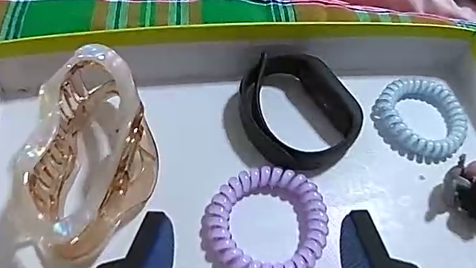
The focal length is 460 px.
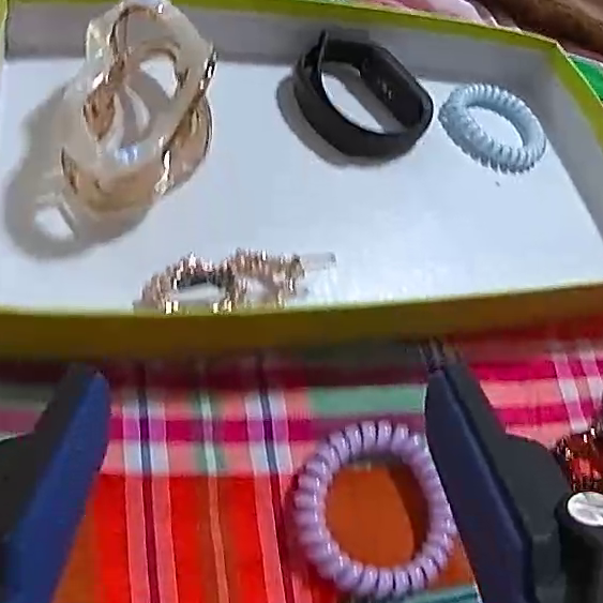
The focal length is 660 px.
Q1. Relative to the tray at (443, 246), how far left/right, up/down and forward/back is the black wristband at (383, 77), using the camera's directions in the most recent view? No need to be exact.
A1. 0.02 m to the left, 0.07 m up, 0.04 m forward

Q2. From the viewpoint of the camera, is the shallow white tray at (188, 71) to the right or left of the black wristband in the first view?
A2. left

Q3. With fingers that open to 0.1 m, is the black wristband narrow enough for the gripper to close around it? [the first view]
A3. yes

